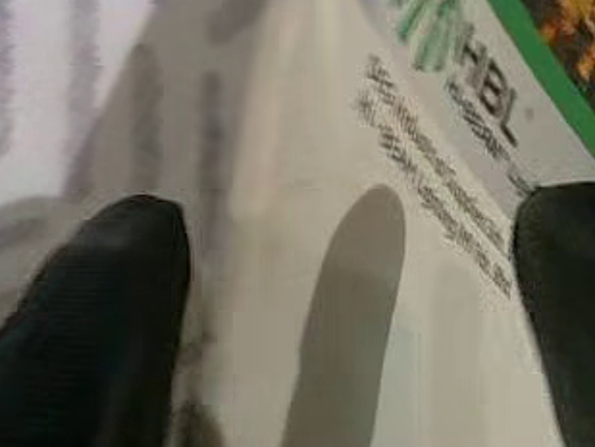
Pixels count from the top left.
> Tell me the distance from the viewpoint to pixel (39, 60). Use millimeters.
around 112 mm
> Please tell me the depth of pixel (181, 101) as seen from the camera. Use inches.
around 4.9 in
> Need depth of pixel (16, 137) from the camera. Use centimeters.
around 11.2 cm
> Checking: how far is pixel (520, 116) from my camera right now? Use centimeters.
around 16.4 cm
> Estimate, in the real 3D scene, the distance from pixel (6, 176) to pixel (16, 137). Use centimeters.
around 0.6 cm
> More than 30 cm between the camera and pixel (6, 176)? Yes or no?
no
